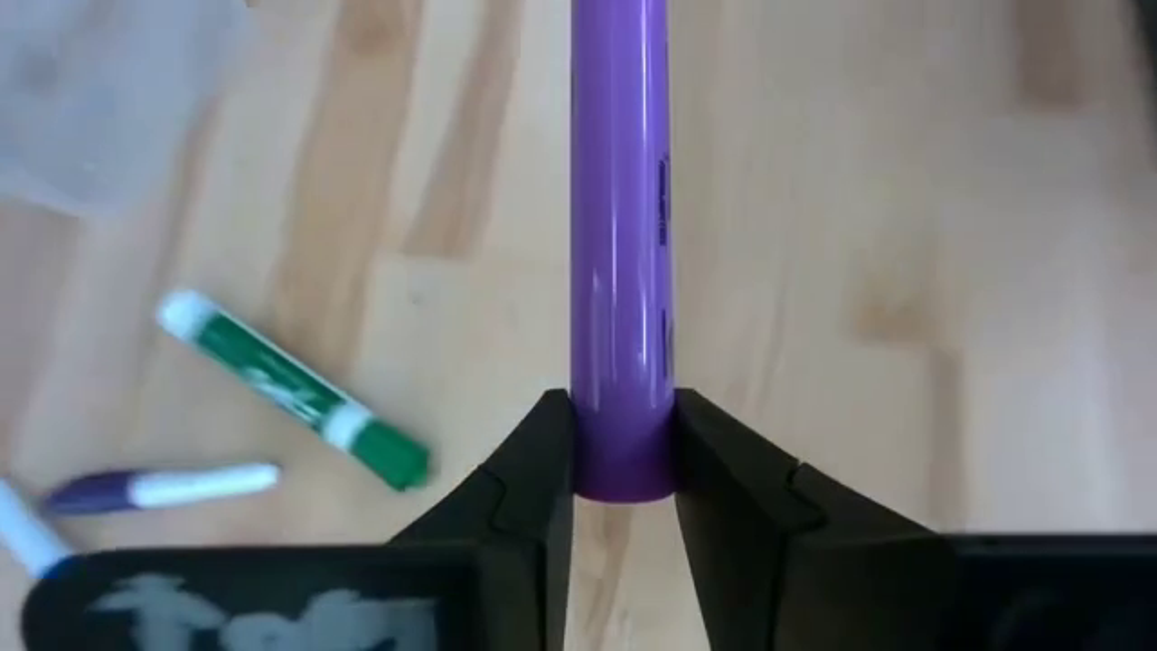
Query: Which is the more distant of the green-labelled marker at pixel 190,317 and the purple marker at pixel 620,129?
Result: the green-labelled marker
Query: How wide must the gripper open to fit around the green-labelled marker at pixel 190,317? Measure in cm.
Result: Probably around 1.5 cm.
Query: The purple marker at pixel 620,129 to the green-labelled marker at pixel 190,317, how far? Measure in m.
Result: 0.197 m
